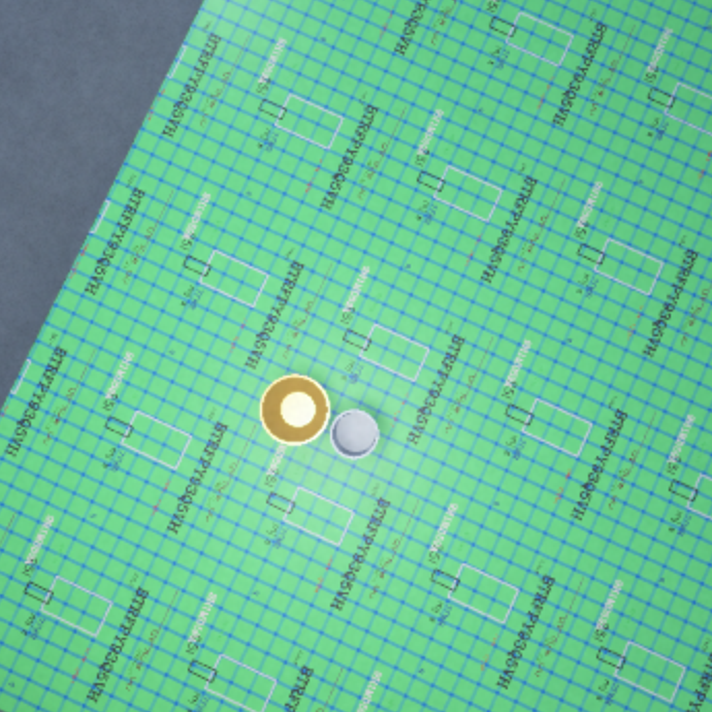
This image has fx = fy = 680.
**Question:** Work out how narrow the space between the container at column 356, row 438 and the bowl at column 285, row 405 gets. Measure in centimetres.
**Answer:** 0.8 centimeters

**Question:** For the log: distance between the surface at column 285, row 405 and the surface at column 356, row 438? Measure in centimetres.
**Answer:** 10.1 centimeters

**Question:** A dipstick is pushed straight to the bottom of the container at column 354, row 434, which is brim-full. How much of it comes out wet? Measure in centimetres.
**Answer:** 4.9 centimeters

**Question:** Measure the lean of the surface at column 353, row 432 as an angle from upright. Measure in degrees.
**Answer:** 90°

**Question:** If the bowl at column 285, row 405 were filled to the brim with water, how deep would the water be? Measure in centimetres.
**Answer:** 3.2 centimeters

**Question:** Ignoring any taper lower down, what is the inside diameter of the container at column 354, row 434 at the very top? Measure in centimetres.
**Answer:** 5.5 centimeters

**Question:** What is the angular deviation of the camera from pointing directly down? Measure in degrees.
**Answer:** 4°

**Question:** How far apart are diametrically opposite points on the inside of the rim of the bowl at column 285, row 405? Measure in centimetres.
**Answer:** 8.3 centimeters

